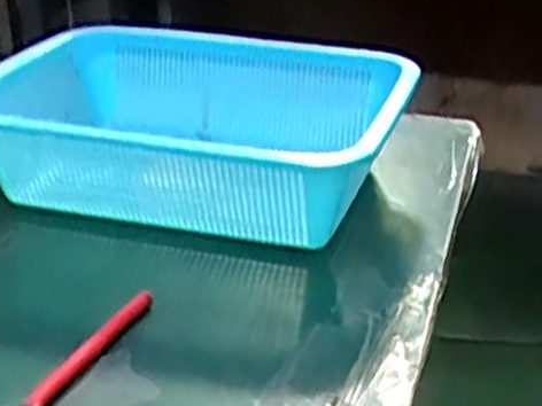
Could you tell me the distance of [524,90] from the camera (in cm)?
207.1

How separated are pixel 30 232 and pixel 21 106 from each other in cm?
9.2

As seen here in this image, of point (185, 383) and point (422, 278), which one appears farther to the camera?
point (422, 278)

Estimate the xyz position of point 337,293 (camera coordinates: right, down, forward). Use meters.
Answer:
(0.037, 0.050, 0.501)

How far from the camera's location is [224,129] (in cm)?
66.7

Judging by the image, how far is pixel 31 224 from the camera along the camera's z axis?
0.559m

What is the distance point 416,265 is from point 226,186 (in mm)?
116

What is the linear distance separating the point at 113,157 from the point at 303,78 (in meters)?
0.171

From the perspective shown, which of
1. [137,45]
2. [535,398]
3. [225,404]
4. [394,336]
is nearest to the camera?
[225,404]

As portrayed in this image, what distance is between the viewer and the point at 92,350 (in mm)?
442

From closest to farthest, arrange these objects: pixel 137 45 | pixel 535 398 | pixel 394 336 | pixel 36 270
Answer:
pixel 394 336 < pixel 36 270 < pixel 137 45 < pixel 535 398

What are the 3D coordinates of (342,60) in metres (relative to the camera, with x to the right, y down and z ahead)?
(0.049, -0.097, 0.627)

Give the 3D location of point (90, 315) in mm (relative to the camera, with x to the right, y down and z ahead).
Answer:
(-92, 58, 467)

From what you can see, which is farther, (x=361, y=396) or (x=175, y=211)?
(x=175, y=211)

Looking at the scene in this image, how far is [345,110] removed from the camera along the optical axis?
61.9 centimetres

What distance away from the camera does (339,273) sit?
1.679 ft

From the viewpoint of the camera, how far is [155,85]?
26.33 inches

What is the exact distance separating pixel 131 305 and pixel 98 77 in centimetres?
24.4

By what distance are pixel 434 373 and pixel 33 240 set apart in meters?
1.086

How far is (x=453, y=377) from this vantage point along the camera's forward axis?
1.493 meters

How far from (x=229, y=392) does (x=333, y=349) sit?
0.061 meters

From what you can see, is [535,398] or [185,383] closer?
[185,383]

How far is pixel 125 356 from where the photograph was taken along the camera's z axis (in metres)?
0.447
